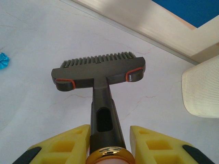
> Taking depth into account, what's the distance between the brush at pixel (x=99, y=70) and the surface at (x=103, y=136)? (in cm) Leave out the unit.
11.8
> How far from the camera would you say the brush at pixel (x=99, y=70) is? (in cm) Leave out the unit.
19.0
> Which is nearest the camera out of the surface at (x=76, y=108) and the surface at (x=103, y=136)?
surface at (x=103, y=136)
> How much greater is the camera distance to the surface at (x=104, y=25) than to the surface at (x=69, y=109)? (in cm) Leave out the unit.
12.2
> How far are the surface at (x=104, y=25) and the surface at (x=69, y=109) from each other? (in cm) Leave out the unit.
32.0
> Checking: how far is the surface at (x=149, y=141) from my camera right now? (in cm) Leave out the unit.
7.1
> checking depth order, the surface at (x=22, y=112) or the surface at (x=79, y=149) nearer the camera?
surface at (x=79, y=149)
